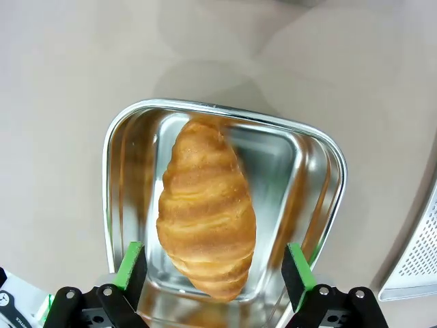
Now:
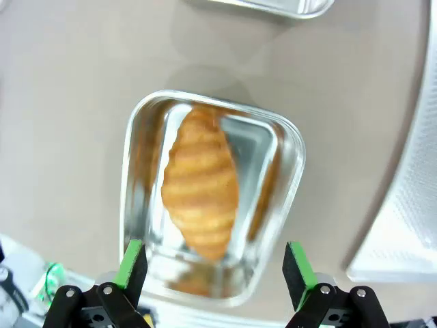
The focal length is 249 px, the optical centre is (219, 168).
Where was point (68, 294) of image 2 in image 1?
on the gripper
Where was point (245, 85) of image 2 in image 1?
[257, 83]
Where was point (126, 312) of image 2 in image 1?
on the gripper
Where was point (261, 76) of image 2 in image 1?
[277, 71]
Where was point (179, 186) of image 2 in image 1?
[179, 224]
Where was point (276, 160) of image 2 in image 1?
[301, 178]
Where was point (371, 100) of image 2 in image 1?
[409, 97]
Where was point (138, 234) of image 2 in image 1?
hidden
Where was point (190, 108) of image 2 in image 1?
[187, 118]
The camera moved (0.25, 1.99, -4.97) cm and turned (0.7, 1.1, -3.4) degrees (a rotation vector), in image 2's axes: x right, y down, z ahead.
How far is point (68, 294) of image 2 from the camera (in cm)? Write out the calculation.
In image 1: it moves with the camera, so can't triangulate
Depth by eye: about 8.3 cm
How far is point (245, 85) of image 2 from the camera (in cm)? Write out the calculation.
In image 1: (257, 83)
Lens distortion: too large to triangulate
Depth by eye: about 20.7 cm
